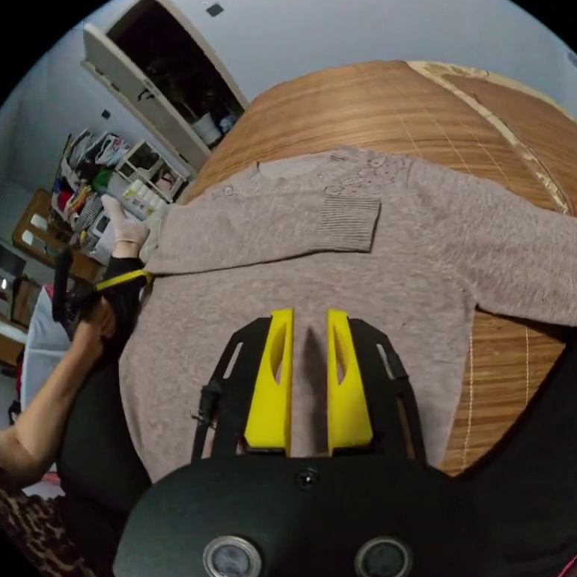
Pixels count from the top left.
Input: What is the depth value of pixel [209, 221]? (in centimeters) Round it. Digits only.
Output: 36
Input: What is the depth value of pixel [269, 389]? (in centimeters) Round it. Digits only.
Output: 7
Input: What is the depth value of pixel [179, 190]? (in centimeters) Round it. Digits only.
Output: 201
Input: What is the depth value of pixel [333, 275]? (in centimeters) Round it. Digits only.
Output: 22
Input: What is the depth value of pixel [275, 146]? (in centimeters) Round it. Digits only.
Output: 42
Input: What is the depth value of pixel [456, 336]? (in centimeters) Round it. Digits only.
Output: 14
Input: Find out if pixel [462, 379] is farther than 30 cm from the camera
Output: no
